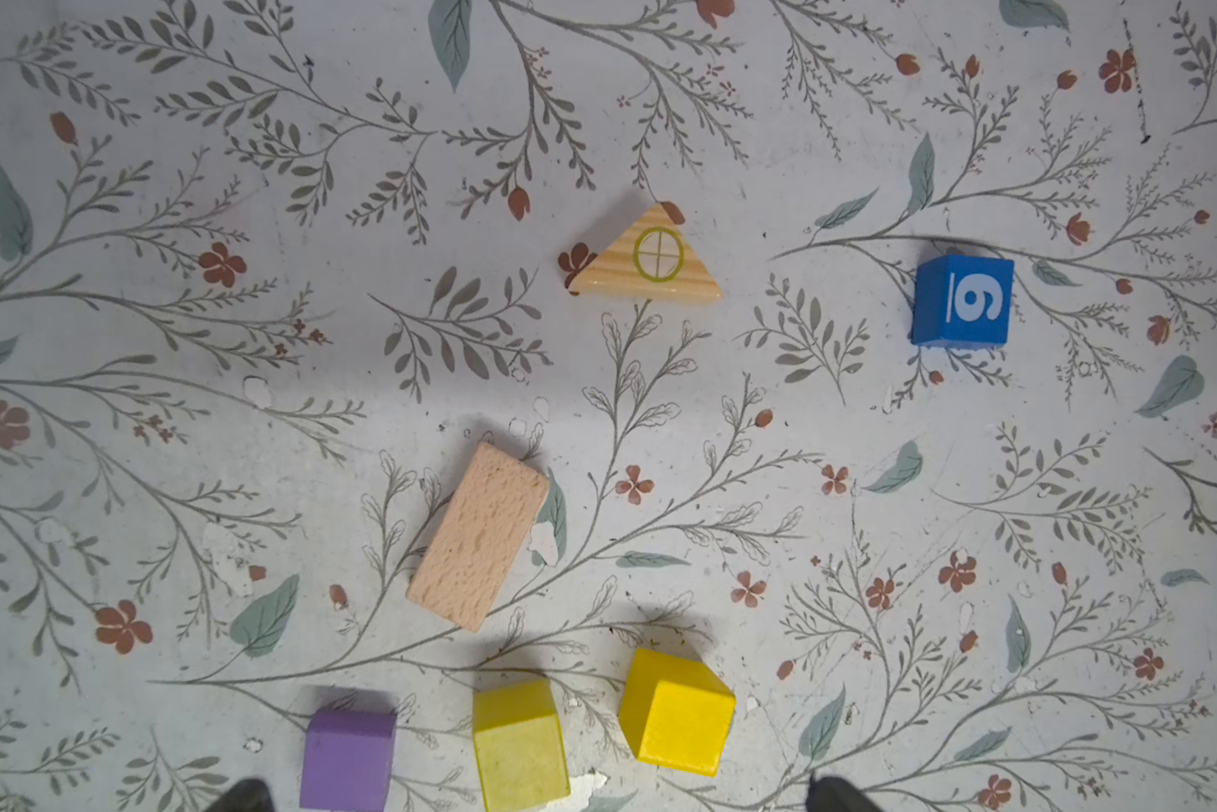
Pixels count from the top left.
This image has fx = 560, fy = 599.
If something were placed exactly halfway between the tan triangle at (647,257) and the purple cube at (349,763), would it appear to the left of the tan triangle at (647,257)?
yes

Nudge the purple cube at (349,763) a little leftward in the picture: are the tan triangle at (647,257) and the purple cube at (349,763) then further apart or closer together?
further apart

